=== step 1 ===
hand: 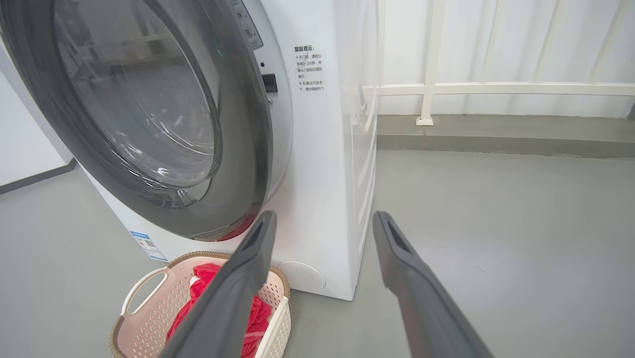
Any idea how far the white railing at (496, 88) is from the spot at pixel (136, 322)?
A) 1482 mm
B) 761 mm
A)
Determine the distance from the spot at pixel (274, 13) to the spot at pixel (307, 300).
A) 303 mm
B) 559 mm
B)
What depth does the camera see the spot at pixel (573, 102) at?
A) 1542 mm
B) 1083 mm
B)
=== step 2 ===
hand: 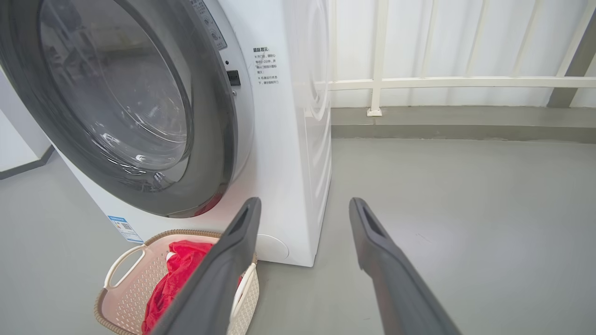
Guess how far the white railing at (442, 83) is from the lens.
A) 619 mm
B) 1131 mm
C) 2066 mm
B)
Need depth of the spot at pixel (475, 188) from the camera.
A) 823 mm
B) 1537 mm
A)
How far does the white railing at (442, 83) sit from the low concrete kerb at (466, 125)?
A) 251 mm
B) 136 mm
A)
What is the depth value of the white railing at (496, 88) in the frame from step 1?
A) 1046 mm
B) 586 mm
A)
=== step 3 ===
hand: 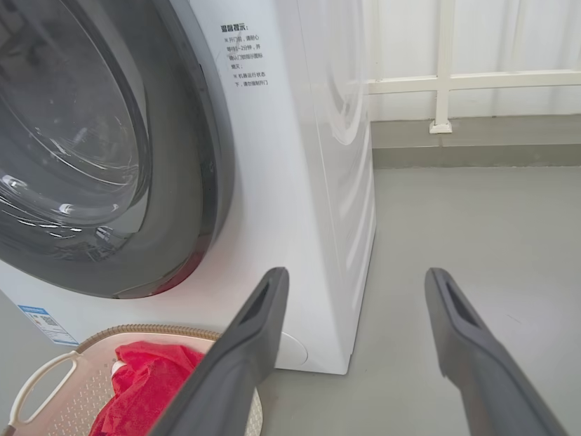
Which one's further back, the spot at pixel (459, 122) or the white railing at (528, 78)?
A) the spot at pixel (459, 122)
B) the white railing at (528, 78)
A)
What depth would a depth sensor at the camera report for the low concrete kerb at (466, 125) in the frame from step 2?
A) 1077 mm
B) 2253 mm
A)
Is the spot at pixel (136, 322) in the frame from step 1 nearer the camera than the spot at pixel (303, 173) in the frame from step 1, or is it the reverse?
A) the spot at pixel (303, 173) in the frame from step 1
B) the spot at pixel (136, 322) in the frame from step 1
A)
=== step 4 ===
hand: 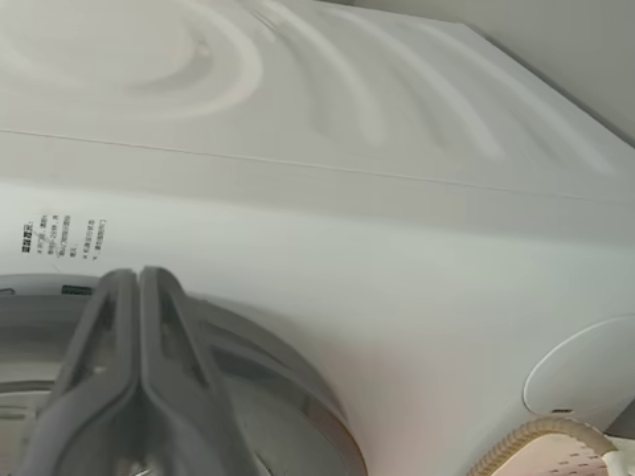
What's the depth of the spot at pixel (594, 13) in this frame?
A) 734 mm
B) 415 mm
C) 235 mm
A)
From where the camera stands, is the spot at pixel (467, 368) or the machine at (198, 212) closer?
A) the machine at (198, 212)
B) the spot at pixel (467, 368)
A)
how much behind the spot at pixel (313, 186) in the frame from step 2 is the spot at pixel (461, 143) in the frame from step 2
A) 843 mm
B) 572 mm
B)
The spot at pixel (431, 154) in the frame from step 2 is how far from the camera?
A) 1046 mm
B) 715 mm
A)
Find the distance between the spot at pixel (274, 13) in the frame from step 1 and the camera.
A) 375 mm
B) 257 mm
B)
